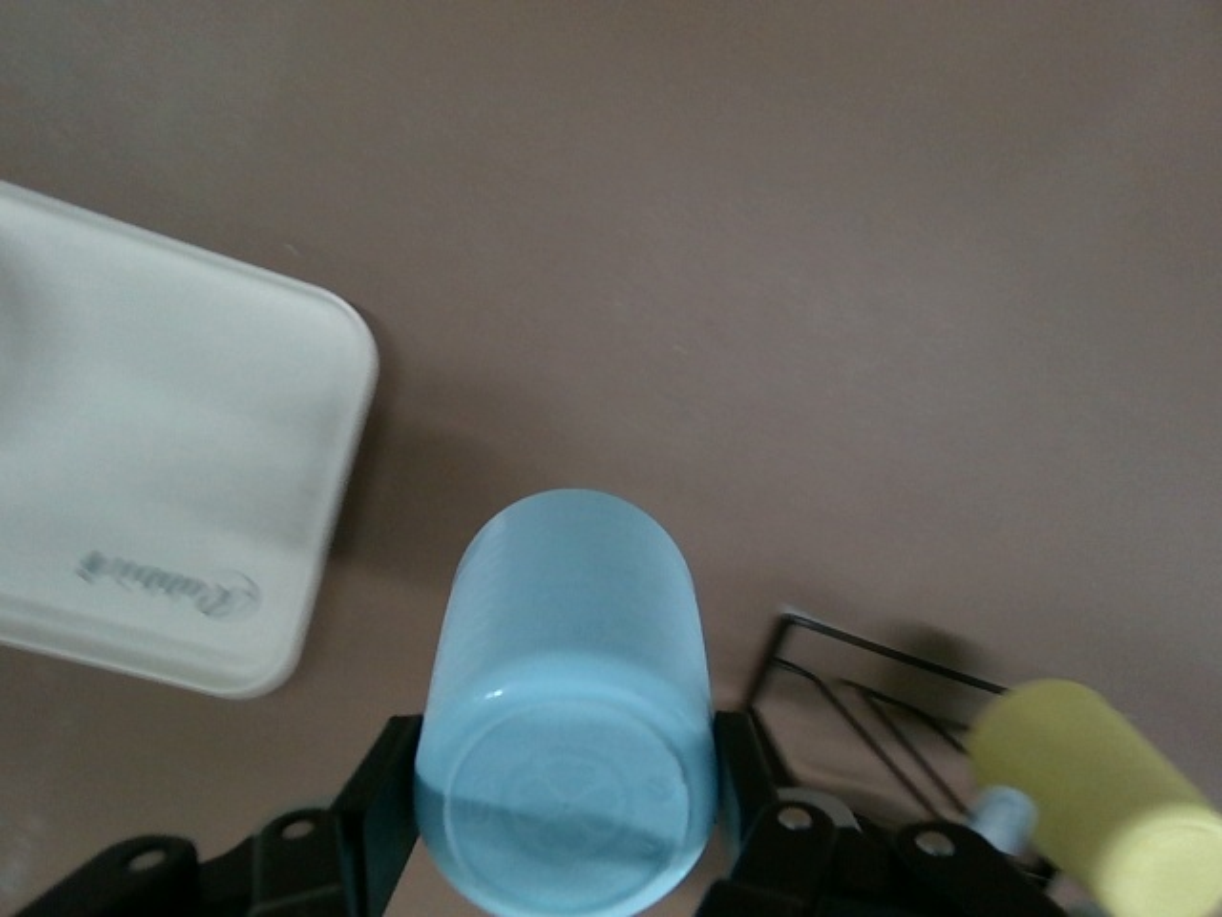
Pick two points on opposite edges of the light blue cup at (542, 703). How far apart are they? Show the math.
Physical span: about 5.3 cm
Edge pixels: (428, 703), (709, 703)
Apparent span = 709 - 428 = 281 px
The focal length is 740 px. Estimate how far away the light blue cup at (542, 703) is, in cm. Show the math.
Distance = focal length * physical span / apparent span = 740 * 5.3 / 281 = 14.0 cm
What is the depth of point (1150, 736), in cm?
45.3
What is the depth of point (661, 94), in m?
0.36
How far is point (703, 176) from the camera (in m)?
0.37
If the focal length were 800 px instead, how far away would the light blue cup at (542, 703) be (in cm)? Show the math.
Distance = focal length * physical span / apparent span = 800 * 5.3 / 281 = 15.1 cm
